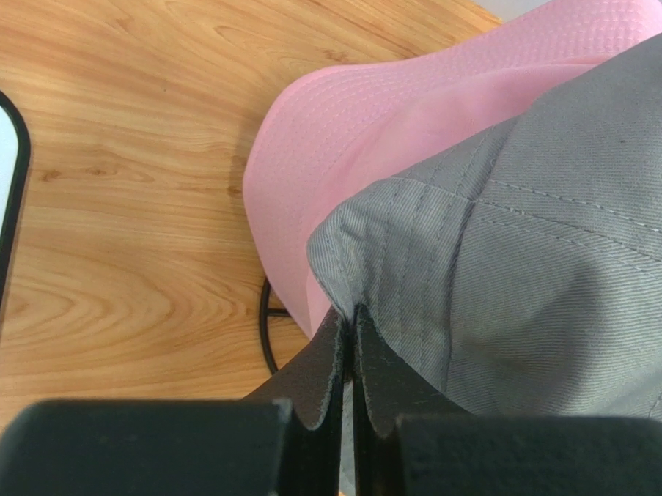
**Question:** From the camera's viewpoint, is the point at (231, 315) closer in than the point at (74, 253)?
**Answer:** No.

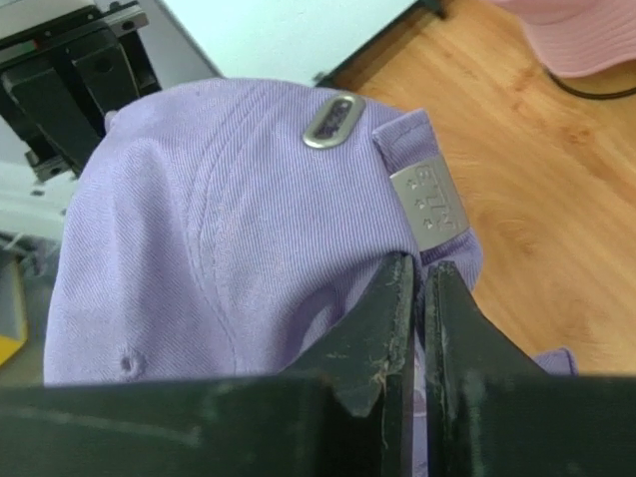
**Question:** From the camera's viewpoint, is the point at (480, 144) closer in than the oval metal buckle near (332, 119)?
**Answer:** No.

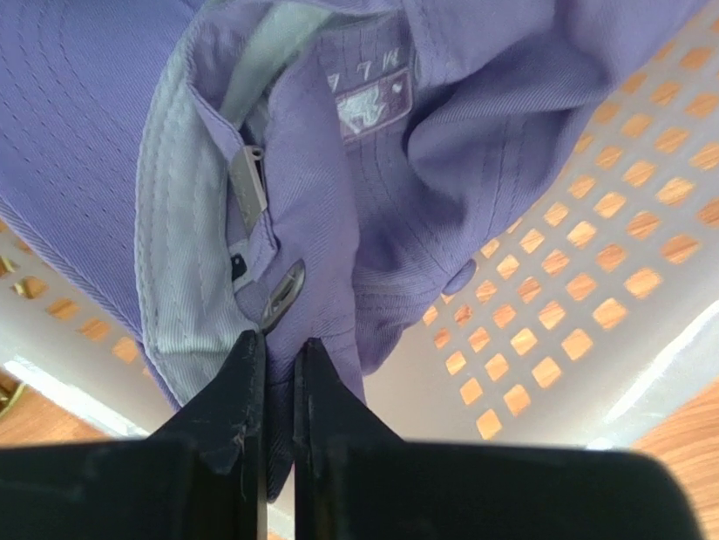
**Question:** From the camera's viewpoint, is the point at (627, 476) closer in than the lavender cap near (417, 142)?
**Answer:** Yes.

